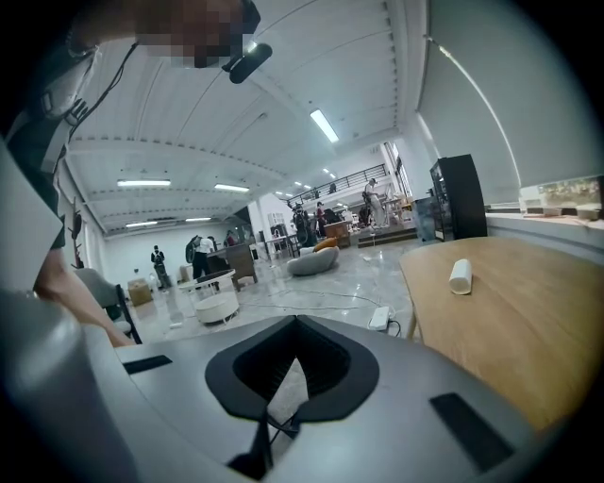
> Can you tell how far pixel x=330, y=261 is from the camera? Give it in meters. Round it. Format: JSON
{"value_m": 2.08}
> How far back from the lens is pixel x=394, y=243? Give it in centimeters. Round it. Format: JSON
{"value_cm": 268}
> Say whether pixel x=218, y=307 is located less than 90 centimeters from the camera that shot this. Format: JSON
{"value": false}
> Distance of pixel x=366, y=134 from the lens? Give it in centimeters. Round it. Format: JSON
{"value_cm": 285}
